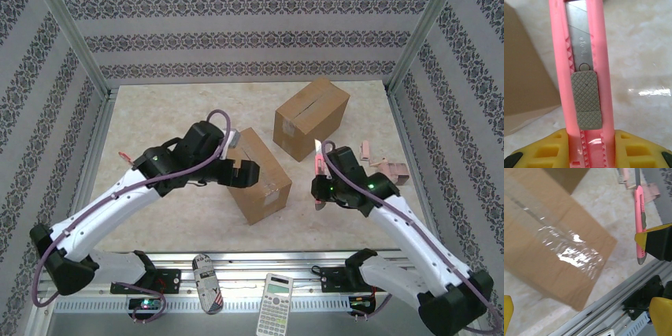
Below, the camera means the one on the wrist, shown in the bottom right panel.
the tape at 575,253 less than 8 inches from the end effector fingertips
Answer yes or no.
yes
